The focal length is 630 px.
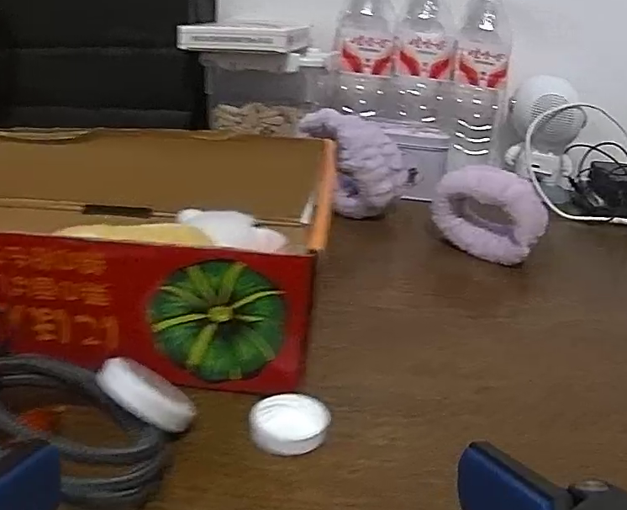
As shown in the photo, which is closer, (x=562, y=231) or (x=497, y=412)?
(x=497, y=412)

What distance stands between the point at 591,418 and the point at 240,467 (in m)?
0.173

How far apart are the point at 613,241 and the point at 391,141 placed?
9.11 inches

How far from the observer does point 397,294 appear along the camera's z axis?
39.1cm

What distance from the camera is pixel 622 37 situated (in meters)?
0.637

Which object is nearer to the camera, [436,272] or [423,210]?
[436,272]

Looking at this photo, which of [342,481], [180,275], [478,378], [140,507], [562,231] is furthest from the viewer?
[562,231]

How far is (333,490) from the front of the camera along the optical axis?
22.6 centimetres

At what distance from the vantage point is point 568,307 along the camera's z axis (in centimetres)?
39.6

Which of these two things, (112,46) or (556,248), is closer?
(556,248)

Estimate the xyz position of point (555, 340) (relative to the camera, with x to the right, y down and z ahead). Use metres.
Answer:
(0.146, 0.049, 0.353)

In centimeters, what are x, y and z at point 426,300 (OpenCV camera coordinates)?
(7.1, 2.8, 38.7)

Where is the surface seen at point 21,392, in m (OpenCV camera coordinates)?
(-0.132, 0.062, 0.258)

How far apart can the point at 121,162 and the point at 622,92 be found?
56.4 cm

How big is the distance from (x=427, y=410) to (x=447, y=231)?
223 millimetres

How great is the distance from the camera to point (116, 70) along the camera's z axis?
22.92 inches

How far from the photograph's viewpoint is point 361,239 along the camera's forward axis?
47.6 centimetres

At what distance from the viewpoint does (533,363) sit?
32.7 centimetres

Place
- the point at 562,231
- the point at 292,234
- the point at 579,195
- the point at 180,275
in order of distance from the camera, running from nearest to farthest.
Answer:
the point at 180,275 < the point at 292,234 < the point at 562,231 < the point at 579,195

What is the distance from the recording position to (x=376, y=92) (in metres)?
0.639

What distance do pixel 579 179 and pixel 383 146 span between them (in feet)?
0.948

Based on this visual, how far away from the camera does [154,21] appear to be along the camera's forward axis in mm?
561

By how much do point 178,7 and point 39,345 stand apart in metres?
0.394
